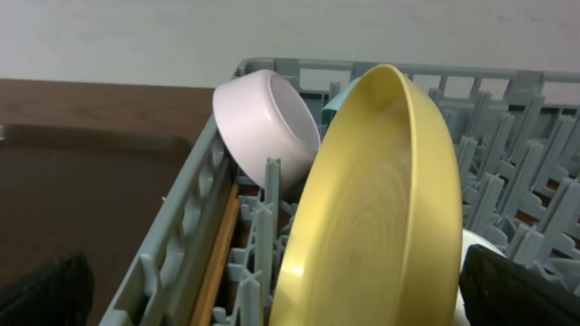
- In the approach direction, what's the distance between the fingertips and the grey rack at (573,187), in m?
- Approx. 0.155m
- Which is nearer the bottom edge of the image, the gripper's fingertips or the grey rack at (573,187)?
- The gripper's fingertips
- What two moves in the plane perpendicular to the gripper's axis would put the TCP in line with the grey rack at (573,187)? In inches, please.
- 8.4in right / 2.6in down
